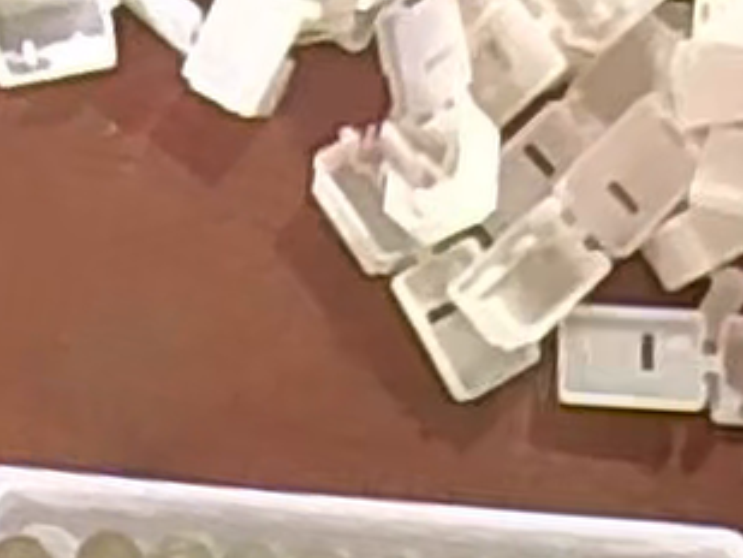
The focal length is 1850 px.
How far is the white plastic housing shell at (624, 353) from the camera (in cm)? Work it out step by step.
Opposite edges: (555, 359), (713, 359)
Physical size: about 3.0 cm
Size in pixels = 713 - 555 = 158 px
Distance = focal length * physical size / size in pixels = 1850 * 3.0 / 158 = 35.1 cm
